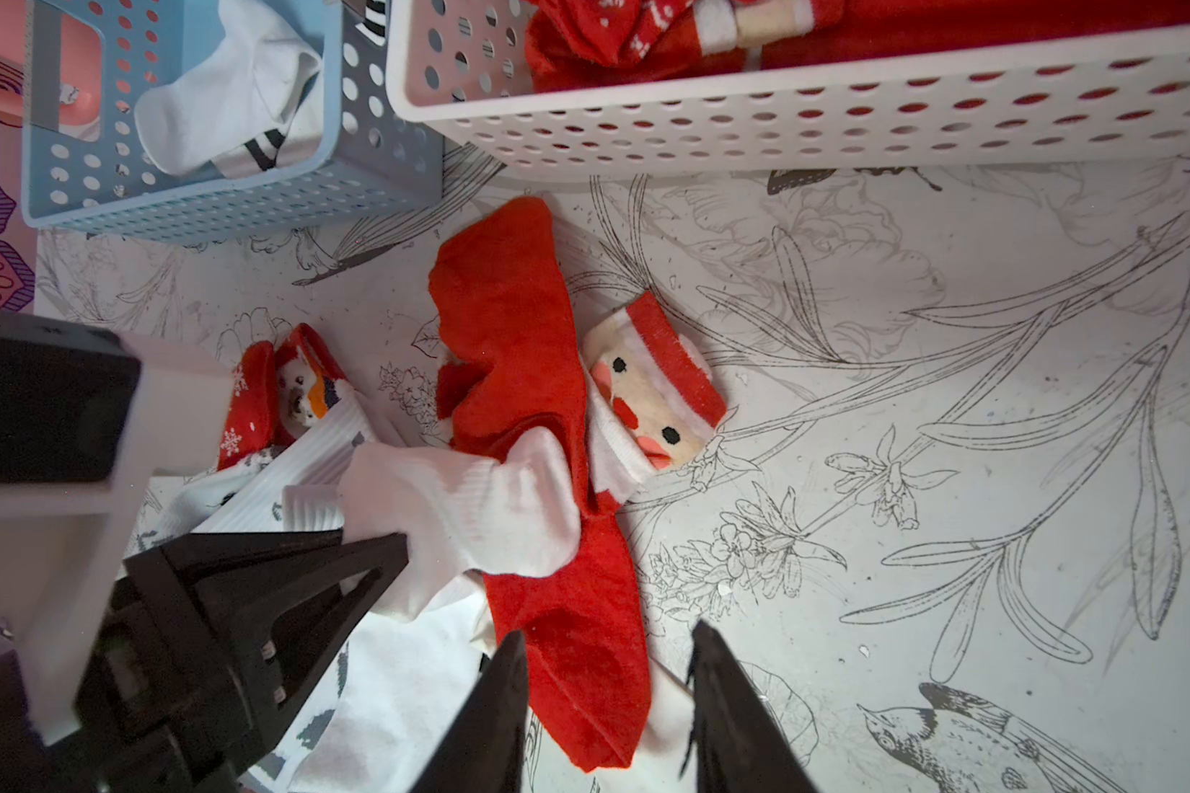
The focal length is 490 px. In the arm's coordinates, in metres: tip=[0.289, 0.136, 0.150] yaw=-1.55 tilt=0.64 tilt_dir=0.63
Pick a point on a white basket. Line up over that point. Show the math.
White basket: pixel (1142, 92)
Spot straight below the gripper: (732, 515)
Offset right in the picture ~ 0.118 m
Offset up in the picture ~ 0.126 m
Picture right, in the arm's axes = (cos(yaw), sin(yaw)) = (cos(-1.55), sin(-1.55)) = (0.021, -1.000)
Picture up, in the arm's axes = (-sin(yaw), cos(yaw)) = (1.000, 0.021)
Move = offset right * picture right + offset up * picture up = 0.118 * (0.021, -1.000) + 0.126 * (1.000, 0.021) = (0.128, -0.115) m
New position = tip + move = (0.289, 0.136) + (0.128, -0.115) = (0.417, 0.021) m
Length of the move = sqrt(0.128**2 + (-0.115)**2) = 0.172 m
Lined up already (within 0.02 m)? 0.172 >= 0.02, so no
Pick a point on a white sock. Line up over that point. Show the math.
White sock: pixel (234, 98)
Spot straight below the gripper: (732, 515)
Offset right in the picture ~ -0.346 m
Offset up in the picture ~ 0.251 m
Picture right, in the arm's axes = (cos(yaw), sin(yaw)) = (cos(-1.55), sin(-1.55)) = (0.021, -1.000)
Picture up, in the arm's axes = (-sin(yaw), cos(yaw)) = (1.000, 0.021)
Move = offset right * picture right + offset up * picture up = -0.346 * (0.021, -1.000) + 0.251 * (1.000, 0.021) = (0.244, 0.351) m
New position = tip + move = (0.289, 0.136) + (0.244, 0.351) = (0.533, 0.487) m
Length of the move = sqrt(0.244**2 + 0.351**2) = 0.427 m
Lined up already (within 0.02 m)? 0.427 >= 0.02, so no
